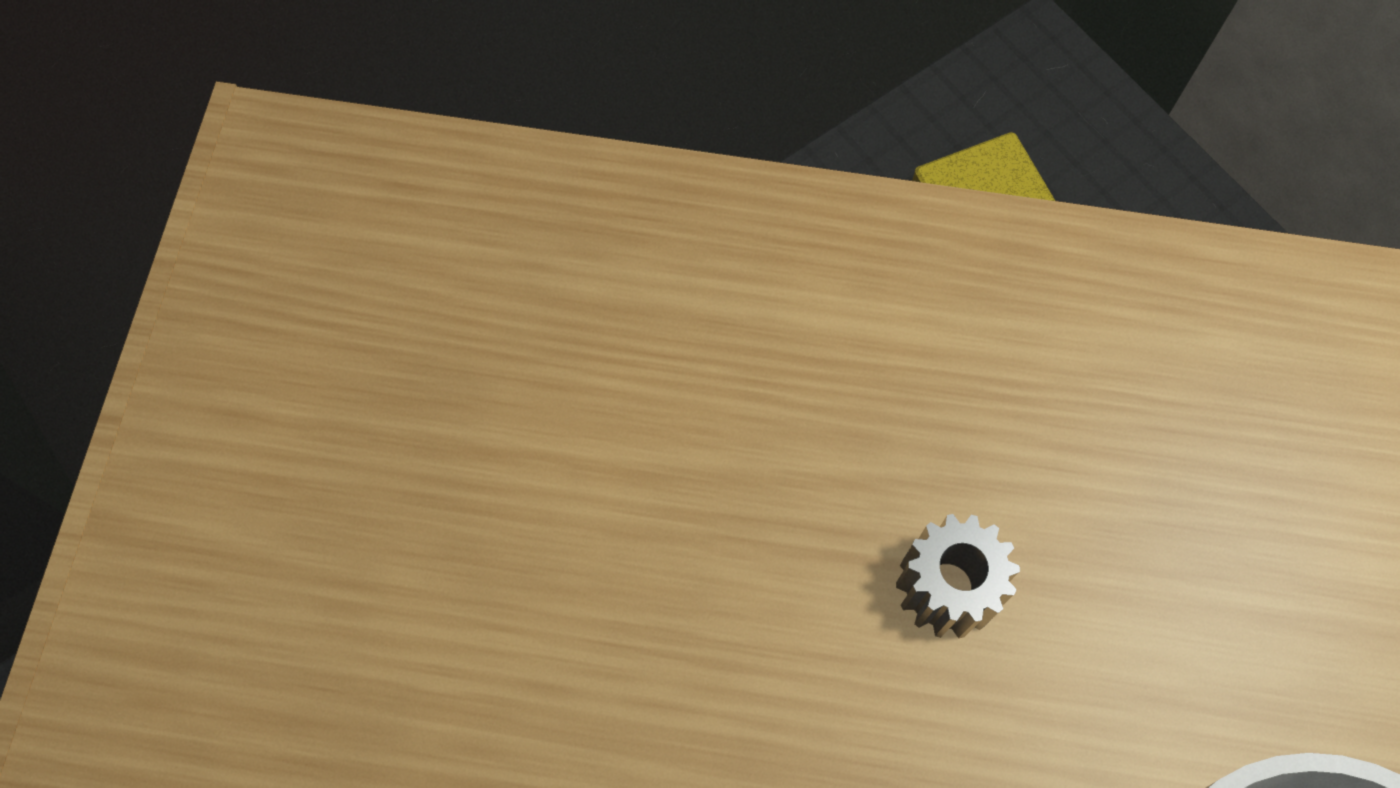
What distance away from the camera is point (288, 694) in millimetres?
327

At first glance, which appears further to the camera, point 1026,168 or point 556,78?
point 556,78

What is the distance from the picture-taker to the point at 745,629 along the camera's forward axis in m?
0.334

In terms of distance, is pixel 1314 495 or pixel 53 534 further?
pixel 53 534

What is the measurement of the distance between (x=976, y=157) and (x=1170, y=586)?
1.740ft

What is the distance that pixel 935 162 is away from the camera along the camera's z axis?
825 mm

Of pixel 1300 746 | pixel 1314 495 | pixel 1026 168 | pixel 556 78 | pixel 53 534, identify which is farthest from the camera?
pixel 556 78

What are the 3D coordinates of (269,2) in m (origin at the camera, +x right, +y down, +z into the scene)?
(-0.592, -0.538, 1.797)

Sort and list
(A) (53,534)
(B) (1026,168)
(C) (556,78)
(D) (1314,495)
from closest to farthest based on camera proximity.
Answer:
1. (D) (1314,495)
2. (B) (1026,168)
3. (A) (53,534)
4. (C) (556,78)

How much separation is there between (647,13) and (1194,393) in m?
1.542

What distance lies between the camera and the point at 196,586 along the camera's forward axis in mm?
337

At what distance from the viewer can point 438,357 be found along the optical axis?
0.361 m

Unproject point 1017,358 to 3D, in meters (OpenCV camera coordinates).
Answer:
(0.088, -0.010, 0.362)

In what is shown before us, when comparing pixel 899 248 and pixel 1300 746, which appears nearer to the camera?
pixel 1300 746

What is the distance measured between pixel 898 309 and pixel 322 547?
0.554 ft

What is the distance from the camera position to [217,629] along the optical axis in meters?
0.333

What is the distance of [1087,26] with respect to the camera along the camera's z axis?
1790 millimetres

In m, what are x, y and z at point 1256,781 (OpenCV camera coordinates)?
(0.096, 0.067, 0.225)

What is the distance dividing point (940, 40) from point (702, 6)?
0.329 metres

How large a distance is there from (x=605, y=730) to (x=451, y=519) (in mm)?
68

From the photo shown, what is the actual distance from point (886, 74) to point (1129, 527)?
149.6cm

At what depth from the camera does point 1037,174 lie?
0.823 meters

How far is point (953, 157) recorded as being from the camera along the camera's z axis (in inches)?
32.55
